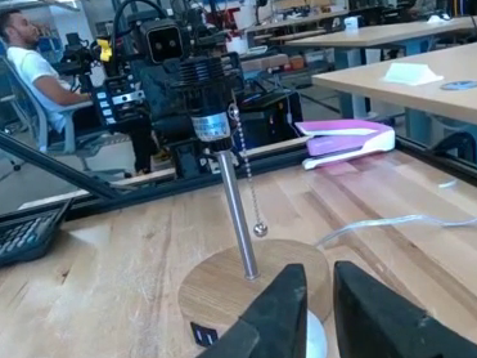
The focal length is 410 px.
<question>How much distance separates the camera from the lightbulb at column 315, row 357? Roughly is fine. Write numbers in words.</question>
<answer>Two hundred seventy-two millimetres</answer>
